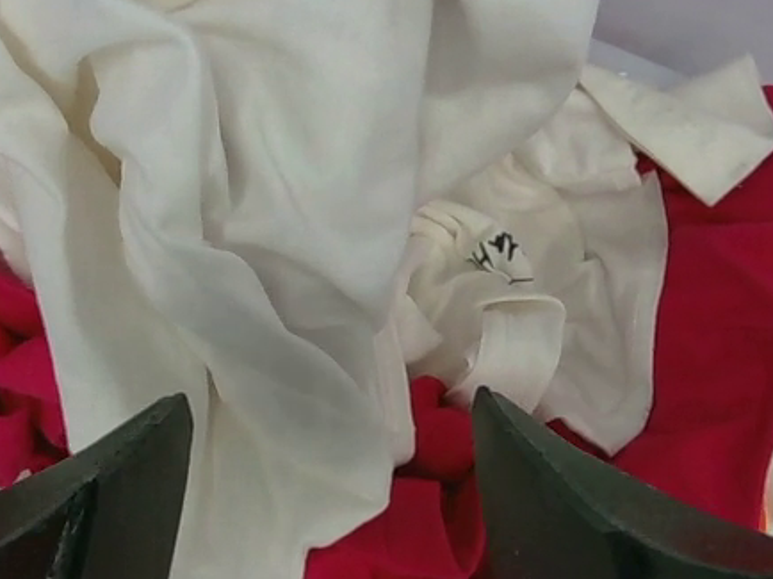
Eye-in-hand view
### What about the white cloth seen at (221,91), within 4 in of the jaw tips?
Yes.

